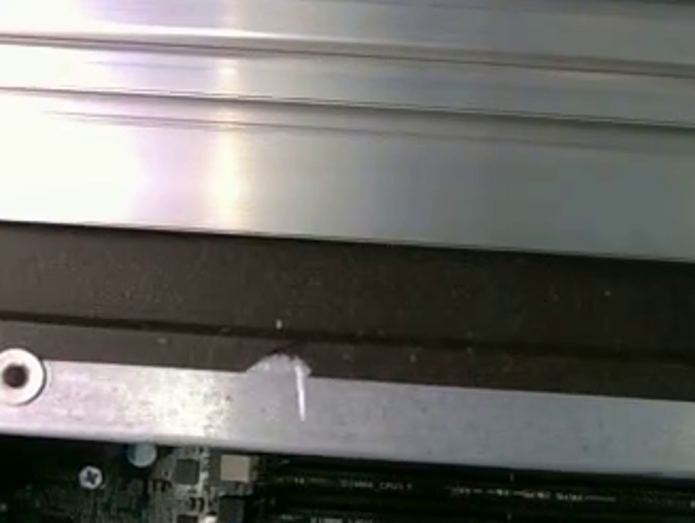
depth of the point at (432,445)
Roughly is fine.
7 centimeters

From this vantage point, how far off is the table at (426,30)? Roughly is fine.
26 centimeters

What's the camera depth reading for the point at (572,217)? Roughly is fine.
26 centimeters

